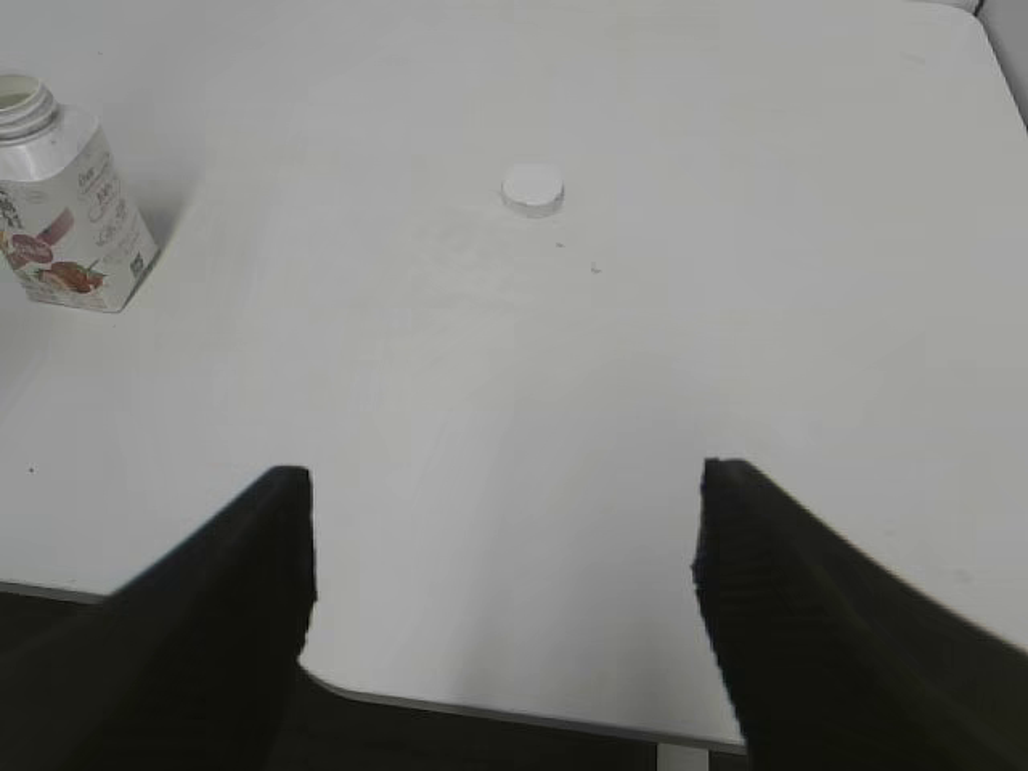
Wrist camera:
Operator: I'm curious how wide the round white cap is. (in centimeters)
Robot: Looks like 3.9cm.
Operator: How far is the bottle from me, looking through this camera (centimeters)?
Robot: Looks like 39.3cm.
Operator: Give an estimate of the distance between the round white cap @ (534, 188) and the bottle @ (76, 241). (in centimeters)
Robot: It's about 25.8cm.
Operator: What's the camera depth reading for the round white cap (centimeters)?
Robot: The depth is 50.2cm.
